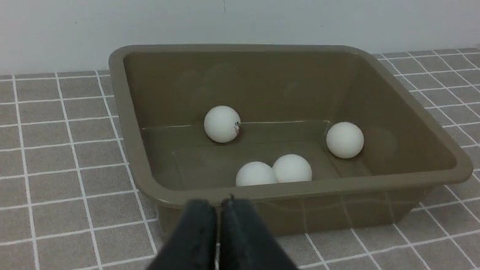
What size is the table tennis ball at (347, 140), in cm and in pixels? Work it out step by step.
Real span ≈ 3.9 cm
Opposite edges: (326, 140), (363, 140)
Apparent span = 363 - 326 = 37 px
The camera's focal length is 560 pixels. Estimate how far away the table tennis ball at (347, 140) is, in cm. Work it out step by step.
Depth = focal length × real span / apparent span = 560 × 3.9 / 37 = 59.0 cm
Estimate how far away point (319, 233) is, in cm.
52.2
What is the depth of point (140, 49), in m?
0.563
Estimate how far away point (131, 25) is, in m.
0.668
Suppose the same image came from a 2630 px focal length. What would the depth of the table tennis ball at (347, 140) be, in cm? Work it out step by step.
Depth = focal length × real span / apparent span = 2630 × 3.9 / 37 = 277.2 cm
